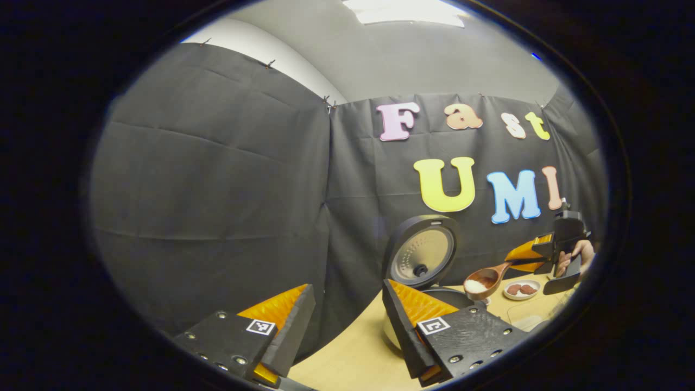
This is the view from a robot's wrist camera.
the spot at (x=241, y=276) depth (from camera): 52.7 cm.
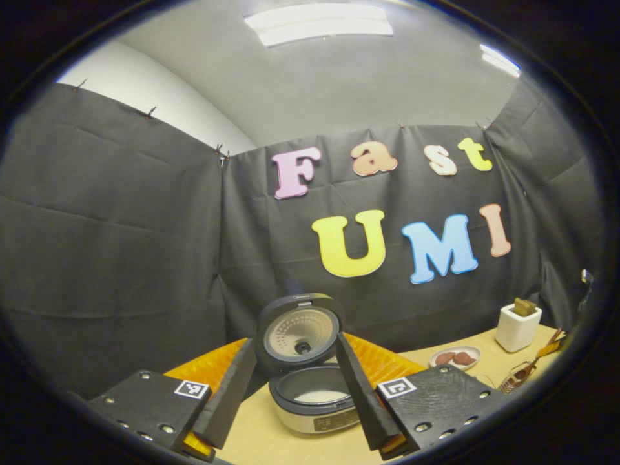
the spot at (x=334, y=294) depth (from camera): 91.4 cm.
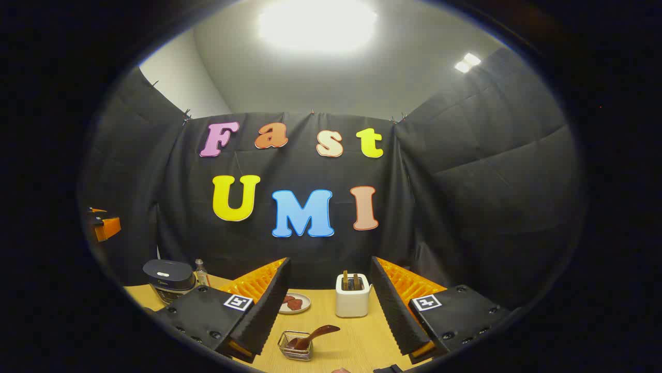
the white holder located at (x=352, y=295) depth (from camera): 45.3 cm.
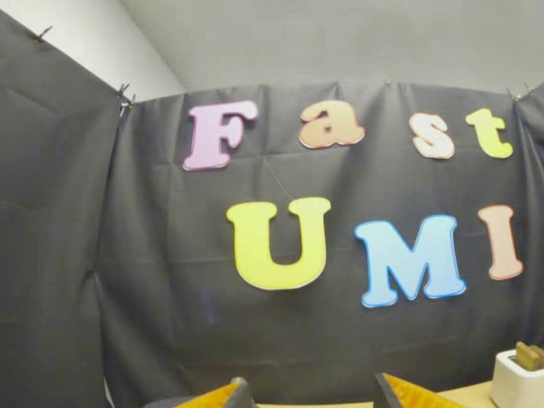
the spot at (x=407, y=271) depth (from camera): 90.4 cm.
